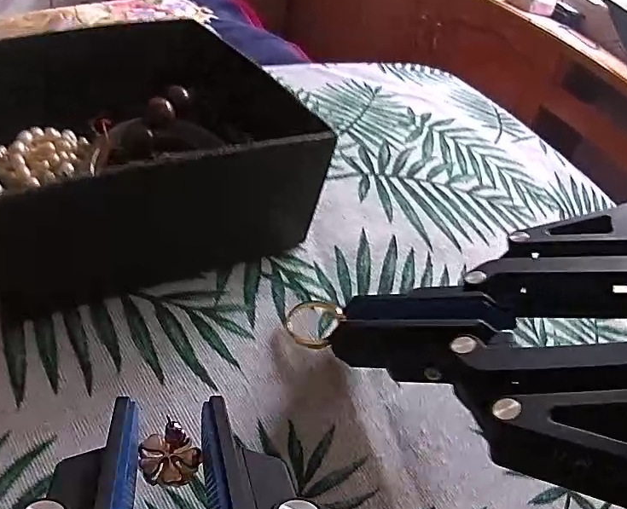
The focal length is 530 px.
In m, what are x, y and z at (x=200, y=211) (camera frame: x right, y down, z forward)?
(-0.038, -0.015, 0.175)

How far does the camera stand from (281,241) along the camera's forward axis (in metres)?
0.216

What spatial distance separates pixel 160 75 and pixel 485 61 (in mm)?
1281

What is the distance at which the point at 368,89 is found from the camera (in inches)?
14.99

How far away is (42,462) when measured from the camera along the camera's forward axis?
0.128m

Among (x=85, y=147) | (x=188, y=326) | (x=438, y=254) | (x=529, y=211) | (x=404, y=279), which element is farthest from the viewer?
(x=529, y=211)

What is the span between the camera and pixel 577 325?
0.807ft

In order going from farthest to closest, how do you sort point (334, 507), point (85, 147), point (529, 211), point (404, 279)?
point (529, 211), point (404, 279), point (85, 147), point (334, 507)

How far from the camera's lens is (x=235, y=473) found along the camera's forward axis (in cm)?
8.5

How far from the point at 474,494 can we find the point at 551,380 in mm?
59

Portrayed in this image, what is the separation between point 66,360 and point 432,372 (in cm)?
11.7

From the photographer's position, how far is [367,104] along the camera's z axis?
357 mm

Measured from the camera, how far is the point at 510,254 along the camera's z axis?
0.186 m

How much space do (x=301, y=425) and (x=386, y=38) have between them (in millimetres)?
1591

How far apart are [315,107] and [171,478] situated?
26.8 centimetres

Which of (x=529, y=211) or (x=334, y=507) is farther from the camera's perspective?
(x=529, y=211)

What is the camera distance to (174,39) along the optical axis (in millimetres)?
250

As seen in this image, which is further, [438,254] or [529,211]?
[529,211]

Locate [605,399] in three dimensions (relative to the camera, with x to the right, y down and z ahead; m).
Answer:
(0.077, 0.034, 0.115)

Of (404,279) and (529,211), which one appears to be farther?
(529,211)

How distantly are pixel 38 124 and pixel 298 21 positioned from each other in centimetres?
176.6

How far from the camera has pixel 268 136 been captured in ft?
0.725

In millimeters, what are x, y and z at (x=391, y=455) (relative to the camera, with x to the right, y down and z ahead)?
(29, 65, 166)
